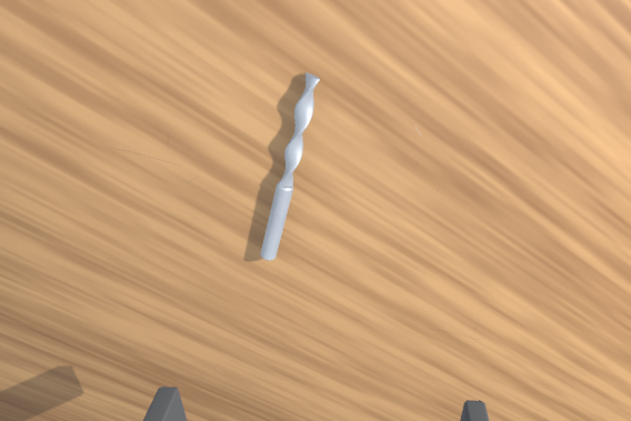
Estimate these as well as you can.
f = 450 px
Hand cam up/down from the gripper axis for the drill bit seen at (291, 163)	up
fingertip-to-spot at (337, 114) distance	4.5 inches
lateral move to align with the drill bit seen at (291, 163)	left: 0.8 inches
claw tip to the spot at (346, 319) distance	4.6 inches
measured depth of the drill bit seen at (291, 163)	7.5 inches
